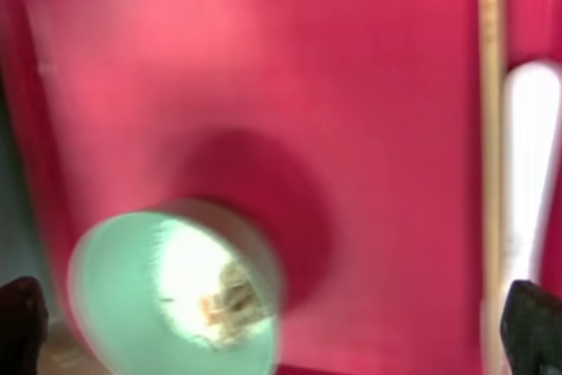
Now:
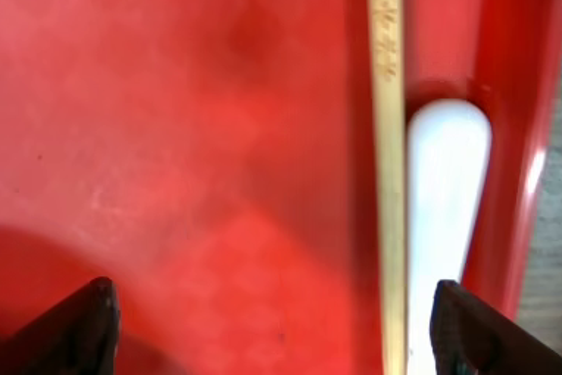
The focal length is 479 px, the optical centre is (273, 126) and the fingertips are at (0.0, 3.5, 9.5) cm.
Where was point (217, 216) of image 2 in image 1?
[375, 140]
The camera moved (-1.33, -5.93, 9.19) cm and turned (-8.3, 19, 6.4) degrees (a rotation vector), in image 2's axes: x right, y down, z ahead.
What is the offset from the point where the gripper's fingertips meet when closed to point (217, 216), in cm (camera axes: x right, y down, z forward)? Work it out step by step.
In image 1: (375, 140)
Lens distortion: small
With the camera's turn undone = (375, 140) rotated by (8.3, -19, -6.4) degrees = (212, 68)
Disparity in y = 68 - 216 = -148 px
Pixels from centre = 68 - 126 = -58 px
Depth = (focal length × move down - pixels from centre × move ahead) / disparity = (479 × (-5.93) - (-58) × 9.19) / (-148) = (-2840.47 - (-533.02)) / (-148) = -2307.45 / (-148) = 15.6 cm
Right of the camera = (x - centre x) × depth / focal length = (217 - 273) × 15.6 / 479 = -1.8 cm
Down from the camera = (y - centre y) × depth / focal length = (216 - 126) × 15.6 / 479 = 2.9 cm
Offset = (right, down, depth) - fingertips = (-1.8, 2.9, 15.6) - (0.0, 3.5, 9.5) = (-1.8, -0.6, 6.1) cm
Between the fingers? no
